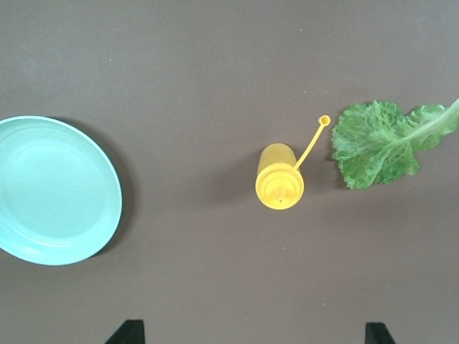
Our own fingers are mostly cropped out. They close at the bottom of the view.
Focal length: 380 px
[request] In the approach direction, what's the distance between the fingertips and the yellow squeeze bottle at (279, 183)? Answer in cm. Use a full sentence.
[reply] In the gripper's forward direction, the gap from the tips to the yellow squeeze bottle at (279, 183) measures 20.1 cm.
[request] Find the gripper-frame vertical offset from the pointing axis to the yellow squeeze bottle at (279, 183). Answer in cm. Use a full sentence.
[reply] The up/down move of the end effector in its own frame that lines it up with the yellow squeeze bottle at (279, 183) is 4.7 cm up.
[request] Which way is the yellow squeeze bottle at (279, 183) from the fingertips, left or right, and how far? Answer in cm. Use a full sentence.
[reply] Relative to the jaws, the side-to-side position of the yellow squeeze bottle at (279, 183) is 0.9 cm to the right.
